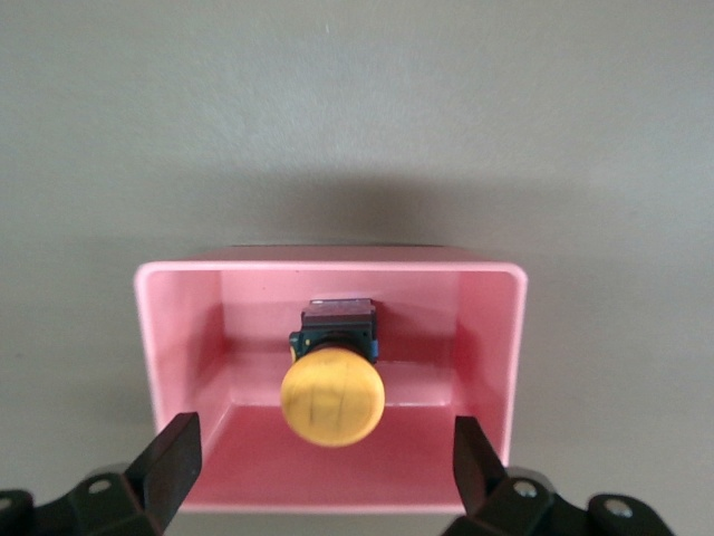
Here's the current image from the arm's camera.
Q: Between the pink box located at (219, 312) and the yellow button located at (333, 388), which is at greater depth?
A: The pink box.
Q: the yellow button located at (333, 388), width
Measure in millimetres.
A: Around 38 millimetres.
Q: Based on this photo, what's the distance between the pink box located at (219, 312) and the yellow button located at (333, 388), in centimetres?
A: Around 9.7 centimetres.
